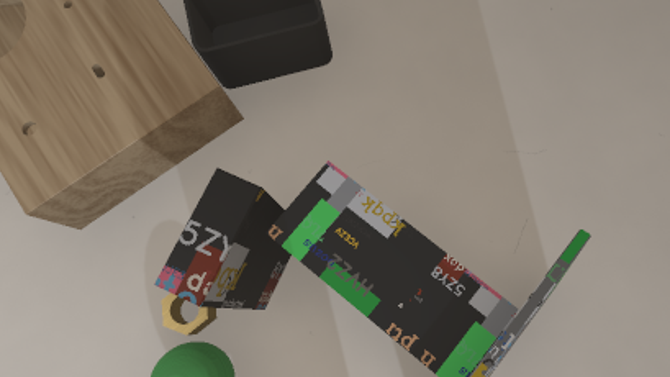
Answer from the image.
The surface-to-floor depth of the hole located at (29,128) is 0.4 centimeters.
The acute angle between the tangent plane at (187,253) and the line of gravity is 90°.
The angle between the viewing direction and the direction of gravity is 18°.
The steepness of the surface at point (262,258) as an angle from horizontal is 90°.
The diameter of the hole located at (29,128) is 0.8 centimeters.
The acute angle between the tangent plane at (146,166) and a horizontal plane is 90°.
